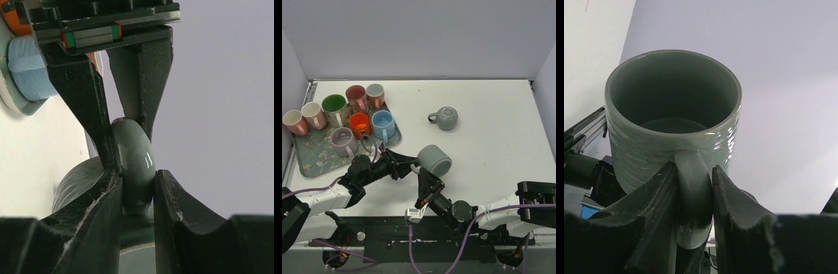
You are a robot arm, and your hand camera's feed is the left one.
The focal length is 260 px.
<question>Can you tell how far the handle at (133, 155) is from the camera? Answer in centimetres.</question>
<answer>Approximately 12.6 centimetres</answer>
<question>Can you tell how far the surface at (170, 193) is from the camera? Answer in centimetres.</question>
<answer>Approximately 9.8 centimetres</answer>
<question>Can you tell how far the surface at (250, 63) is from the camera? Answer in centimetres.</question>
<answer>Approximately 71.2 centimetres</answer>
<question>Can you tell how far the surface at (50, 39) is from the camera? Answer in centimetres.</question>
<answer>Approximately 12.9 centimetres</answer>
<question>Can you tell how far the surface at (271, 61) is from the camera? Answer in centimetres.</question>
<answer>Approximately 70.5 centimetres</answer>
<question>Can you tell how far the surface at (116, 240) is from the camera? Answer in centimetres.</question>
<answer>Approximately 11.9 centimetres</answer>
